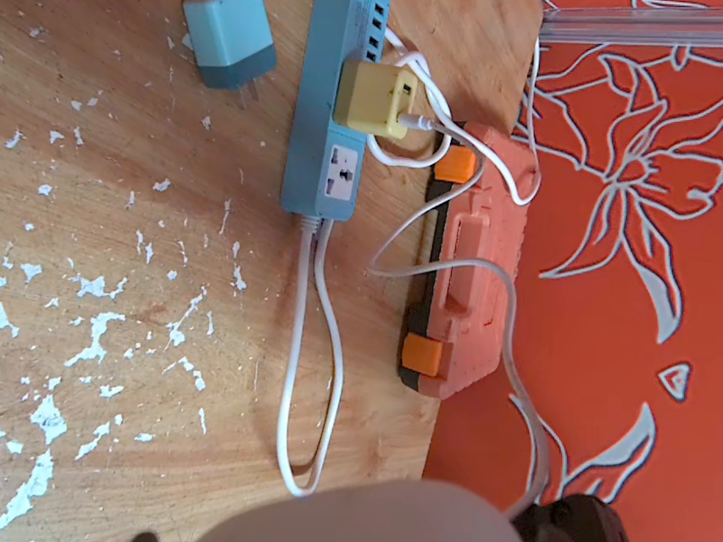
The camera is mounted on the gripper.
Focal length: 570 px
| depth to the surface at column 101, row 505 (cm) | 31.8 |
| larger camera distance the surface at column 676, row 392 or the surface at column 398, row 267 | surface at column 676, row 392 |
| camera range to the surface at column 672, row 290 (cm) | 75.0 |
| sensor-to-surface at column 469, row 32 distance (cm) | 61.1 |
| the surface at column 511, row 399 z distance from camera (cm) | 80.4 |
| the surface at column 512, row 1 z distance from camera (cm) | 69.9 |
